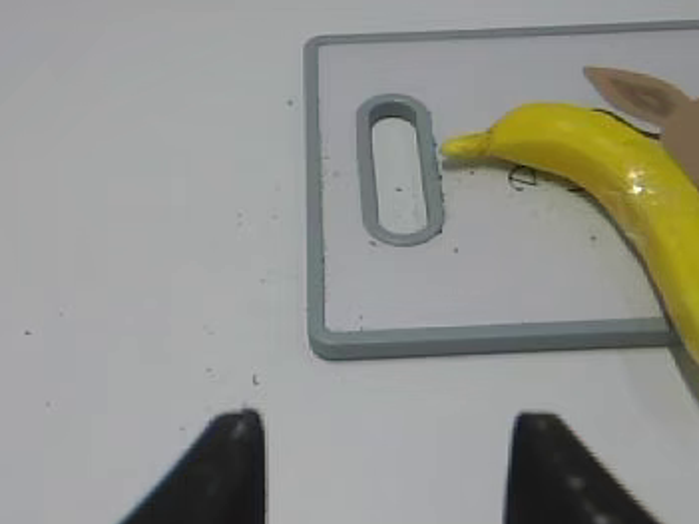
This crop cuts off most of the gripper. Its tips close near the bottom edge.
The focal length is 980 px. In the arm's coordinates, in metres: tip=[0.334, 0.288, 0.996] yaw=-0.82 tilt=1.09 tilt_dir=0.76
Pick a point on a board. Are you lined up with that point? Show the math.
Board: pixel (524, 317)
Where the gripper would land if it went straight down: below the image
Offset right in the image ≈ 0.064 m
Offset up in the image ≈ 0.206 m
Image right, in the arm's axes = (cos(yaw), sin(yaw)) = (cos(-0.82), sin(-0.82)) = (0.682, -0.731)
Image up, in the arm's axes = (-sin(yaw), cos(yaw)) = (0.731, 0.682)
Move = offset right × image right + offset up × image up = 0.064 × (0.682, -0.731) + 0.206 × (0.731, 0.682) = (0.194, 0.094) m
Goal = tip + move = (0.334, 0.288) + (0.194, 0.094) = (0.528, 0.382) m
Distance to move = √(0.194² + 0.094²) = 0.216 m
Lined up (within 0.02 m)? 0.216 ≥ 0.02, so no
